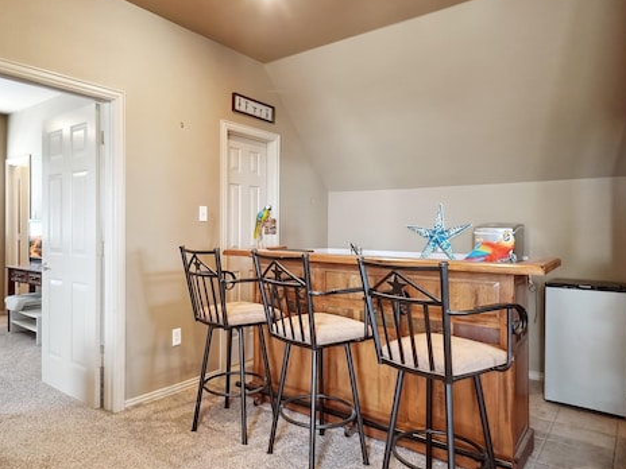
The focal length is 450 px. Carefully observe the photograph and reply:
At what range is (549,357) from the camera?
3217 millimetres

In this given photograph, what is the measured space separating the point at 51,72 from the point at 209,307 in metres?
1.60

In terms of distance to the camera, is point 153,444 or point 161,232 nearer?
point 153,444

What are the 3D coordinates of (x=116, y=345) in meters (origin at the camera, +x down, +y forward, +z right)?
(0.71, 2.78, -1.25)

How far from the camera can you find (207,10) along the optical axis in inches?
116

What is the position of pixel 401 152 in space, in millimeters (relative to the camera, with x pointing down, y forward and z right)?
(-726, 4095, 774)

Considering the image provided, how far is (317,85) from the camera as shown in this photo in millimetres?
3909

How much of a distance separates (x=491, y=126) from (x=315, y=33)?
59.7 inches

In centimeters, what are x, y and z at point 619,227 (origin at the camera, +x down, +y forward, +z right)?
(-5, 345, 220)

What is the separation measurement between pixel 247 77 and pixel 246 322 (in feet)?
7.39

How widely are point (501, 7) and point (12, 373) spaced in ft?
14.4

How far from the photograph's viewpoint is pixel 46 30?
241 centimetres

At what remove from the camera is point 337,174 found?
4617 mm

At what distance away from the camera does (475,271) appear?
206 cm

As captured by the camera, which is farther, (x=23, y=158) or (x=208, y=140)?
(x=23, y=158)

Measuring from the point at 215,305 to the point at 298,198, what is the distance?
208 centimetres

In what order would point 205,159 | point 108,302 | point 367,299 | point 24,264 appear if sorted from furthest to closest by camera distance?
point 24,264 > point 205,159 > point 108,302 > point 367,299

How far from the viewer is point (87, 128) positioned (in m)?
2.89

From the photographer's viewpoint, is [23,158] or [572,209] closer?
[572,209]

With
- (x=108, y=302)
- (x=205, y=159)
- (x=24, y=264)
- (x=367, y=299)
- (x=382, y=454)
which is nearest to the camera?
(x=367, y=299)

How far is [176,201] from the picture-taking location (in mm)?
3153

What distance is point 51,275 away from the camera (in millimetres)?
3181

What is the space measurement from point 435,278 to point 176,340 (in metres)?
1.89
